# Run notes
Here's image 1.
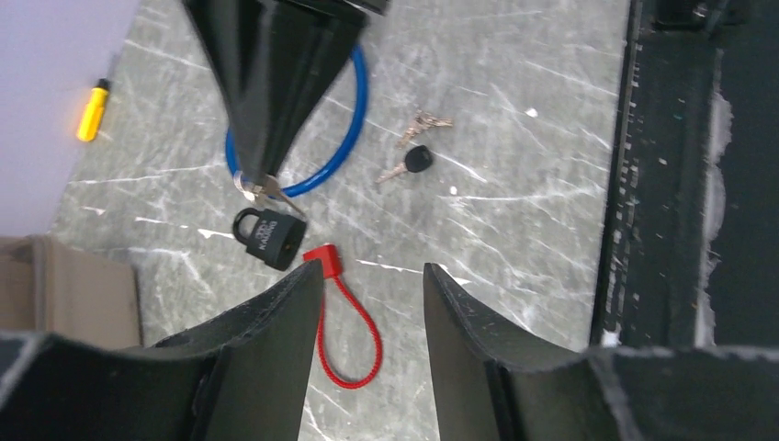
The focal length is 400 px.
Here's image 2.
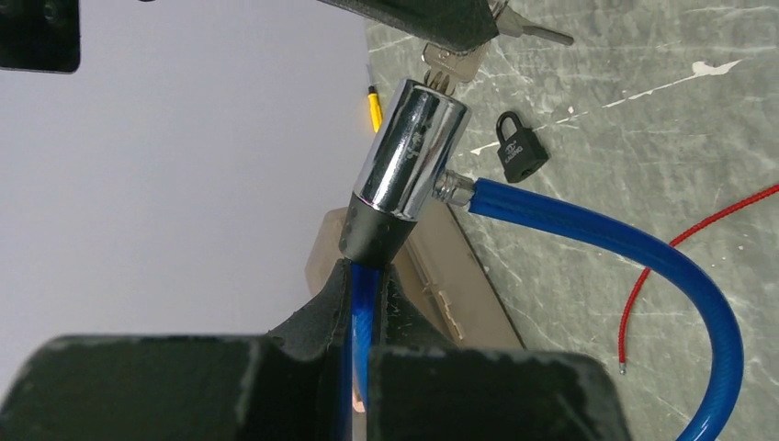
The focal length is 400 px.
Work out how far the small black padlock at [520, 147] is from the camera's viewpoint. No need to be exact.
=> Roughly 0.49 meters.
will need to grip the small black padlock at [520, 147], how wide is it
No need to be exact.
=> 0.05 meters wide.
